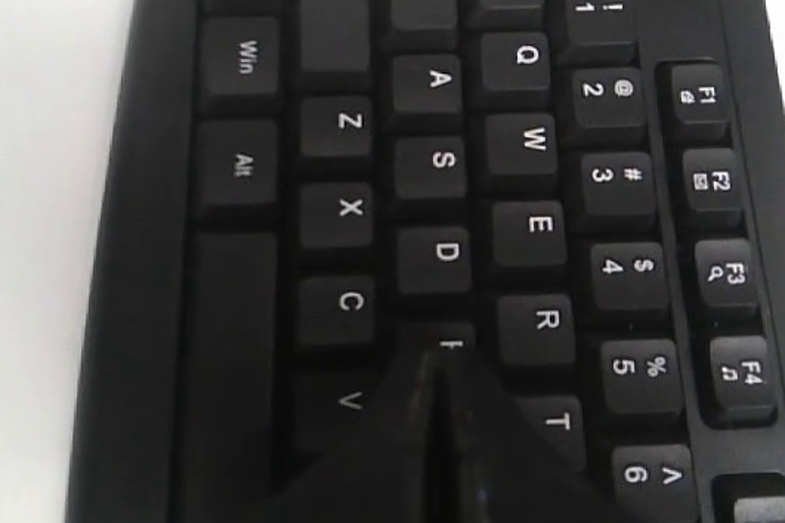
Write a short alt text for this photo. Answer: A dark gripper reaches over a black keyboard with white lettering on a pale surface.
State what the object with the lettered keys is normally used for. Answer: Typing on a computer
What is the fingertip distance to the keyboard @ (445,161)? Answer: 57 mm
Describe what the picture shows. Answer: A close-up view shows part of a black computer keyboard turned sideways on a white surface, with a dark, blurry gripper covering some of the keys at the bottom.
